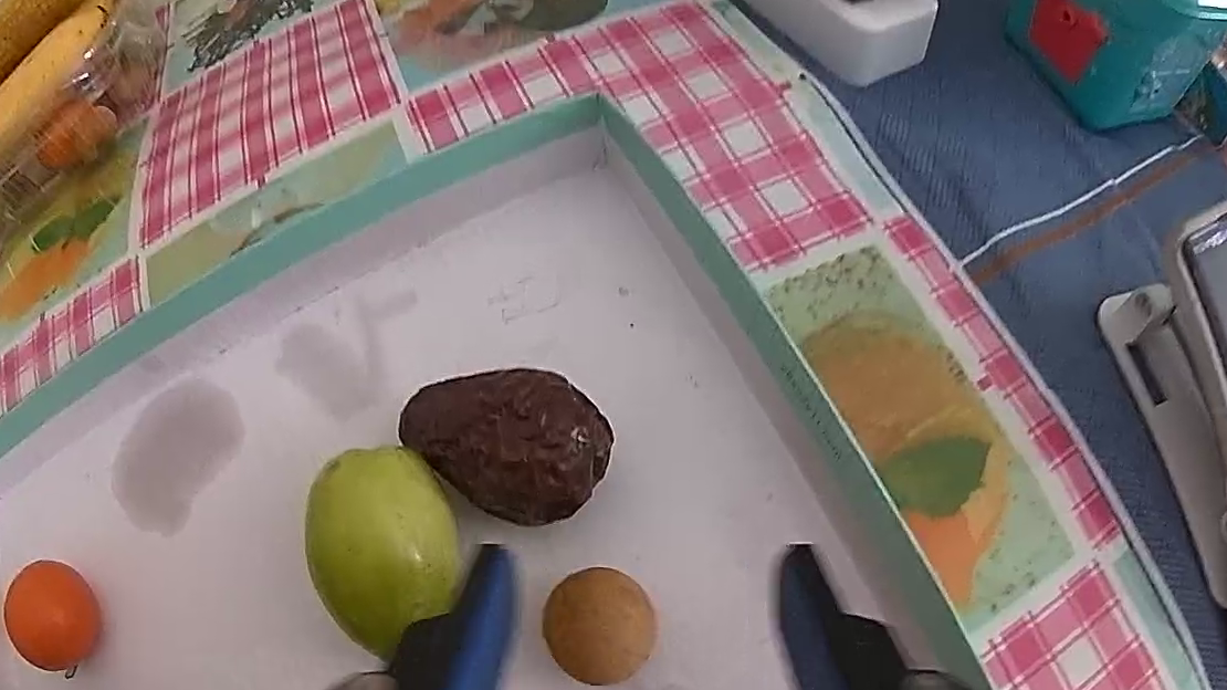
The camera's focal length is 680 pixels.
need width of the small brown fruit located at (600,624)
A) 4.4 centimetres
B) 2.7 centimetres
B

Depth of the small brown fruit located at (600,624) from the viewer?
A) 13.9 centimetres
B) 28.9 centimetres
A

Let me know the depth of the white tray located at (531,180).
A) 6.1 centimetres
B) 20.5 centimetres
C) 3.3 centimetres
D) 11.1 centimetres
B

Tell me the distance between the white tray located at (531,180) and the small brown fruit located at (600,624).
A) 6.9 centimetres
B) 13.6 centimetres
B

